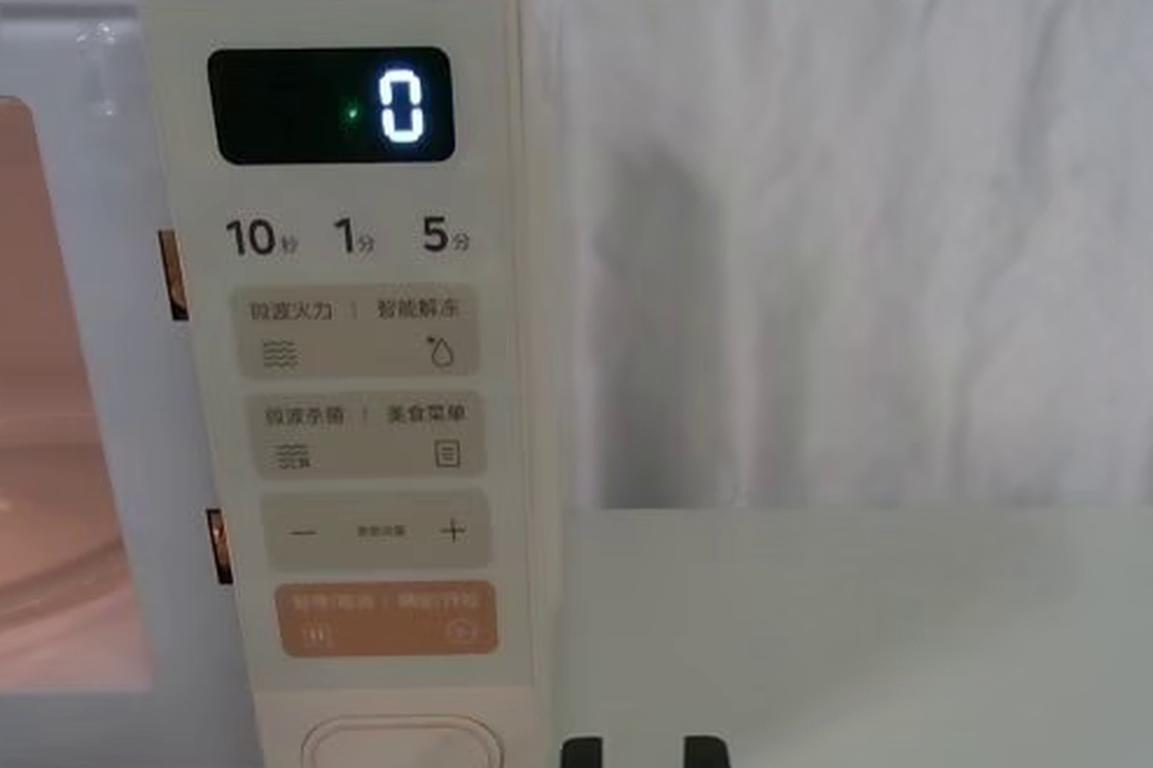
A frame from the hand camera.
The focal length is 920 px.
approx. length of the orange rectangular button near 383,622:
5.9cm.
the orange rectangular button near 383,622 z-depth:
24.9cm.
